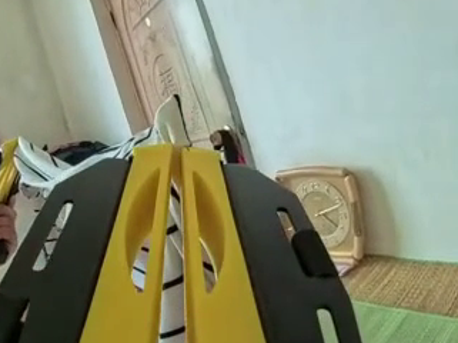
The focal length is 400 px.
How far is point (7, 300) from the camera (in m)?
0.07
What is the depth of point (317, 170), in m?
1.25
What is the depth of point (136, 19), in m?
2.04
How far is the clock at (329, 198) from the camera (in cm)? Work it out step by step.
Real size ≈ 31.2 cm
Endpoints: (307, 167), (363, 245)
Apparent size = √((363 - 307)² + (245 - 167)²) = 96 px
Distance from the camera = focal length × real size / apparent size = 400 × 31.2 / 96 = 130.0 cm
